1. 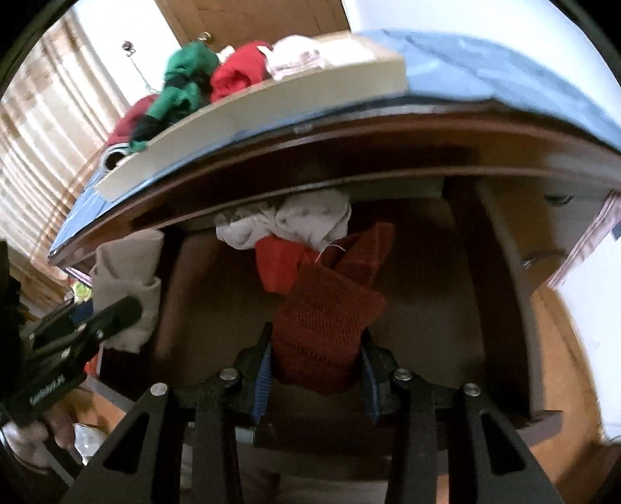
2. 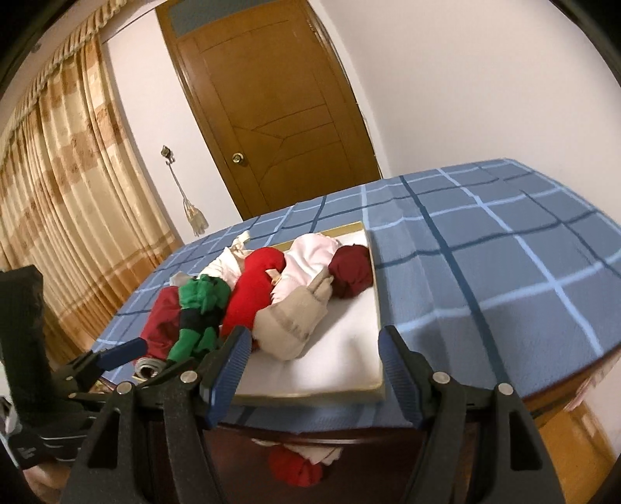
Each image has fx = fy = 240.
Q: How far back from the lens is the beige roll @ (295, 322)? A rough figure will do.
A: 0.20m.
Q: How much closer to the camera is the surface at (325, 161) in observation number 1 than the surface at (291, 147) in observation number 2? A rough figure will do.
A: 1.08m.
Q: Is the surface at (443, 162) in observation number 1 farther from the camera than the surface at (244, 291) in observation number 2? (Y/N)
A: N.
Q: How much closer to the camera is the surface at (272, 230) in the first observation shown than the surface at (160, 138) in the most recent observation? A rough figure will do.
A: 0.80m.
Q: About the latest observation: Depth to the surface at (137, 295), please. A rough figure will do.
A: 0.56m.
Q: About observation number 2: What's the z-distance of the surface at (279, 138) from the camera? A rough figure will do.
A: 1.19m.
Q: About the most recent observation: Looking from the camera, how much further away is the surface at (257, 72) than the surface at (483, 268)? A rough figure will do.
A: 0.77m.
